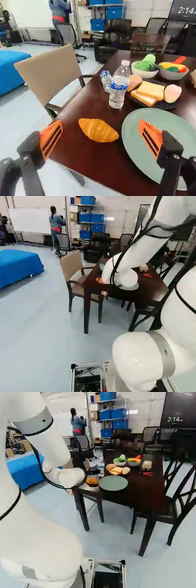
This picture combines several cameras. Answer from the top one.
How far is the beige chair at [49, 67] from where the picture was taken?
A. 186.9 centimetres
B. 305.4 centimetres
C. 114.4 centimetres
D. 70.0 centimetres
D
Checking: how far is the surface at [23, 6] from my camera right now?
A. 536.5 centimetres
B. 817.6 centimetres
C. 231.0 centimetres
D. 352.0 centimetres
D
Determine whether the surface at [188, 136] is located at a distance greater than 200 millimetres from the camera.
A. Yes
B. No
A
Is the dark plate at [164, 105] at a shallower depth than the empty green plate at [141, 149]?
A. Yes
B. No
B
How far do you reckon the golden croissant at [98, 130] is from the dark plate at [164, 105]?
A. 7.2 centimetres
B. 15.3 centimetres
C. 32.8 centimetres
C
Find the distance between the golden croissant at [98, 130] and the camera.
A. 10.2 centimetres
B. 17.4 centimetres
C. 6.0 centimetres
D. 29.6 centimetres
D
